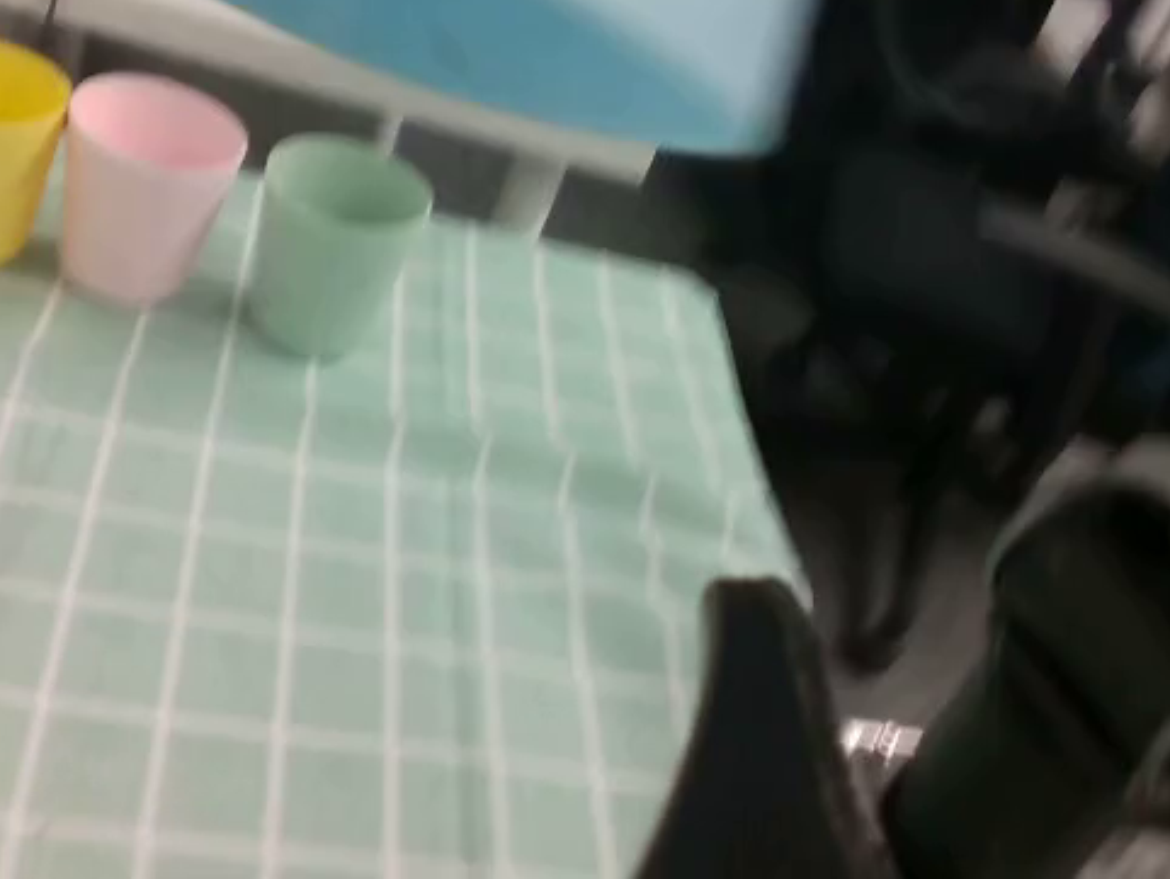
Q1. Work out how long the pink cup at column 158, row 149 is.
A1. about 10.5 centimeters

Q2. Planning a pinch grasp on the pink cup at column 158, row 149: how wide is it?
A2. about 6.4 centimeters

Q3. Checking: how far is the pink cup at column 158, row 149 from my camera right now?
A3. about 69.5 centimeters

